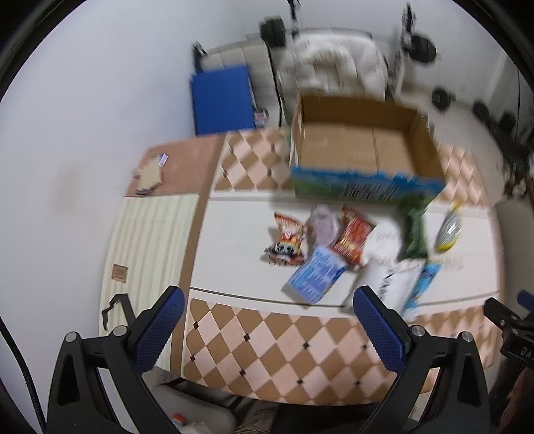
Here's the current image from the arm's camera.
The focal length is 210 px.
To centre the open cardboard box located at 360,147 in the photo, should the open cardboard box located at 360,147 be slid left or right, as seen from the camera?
Left

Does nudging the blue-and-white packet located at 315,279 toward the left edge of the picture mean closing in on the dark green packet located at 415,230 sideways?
No

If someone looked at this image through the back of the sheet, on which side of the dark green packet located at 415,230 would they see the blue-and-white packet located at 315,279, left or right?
Right

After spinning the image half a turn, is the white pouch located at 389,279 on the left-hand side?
Yes

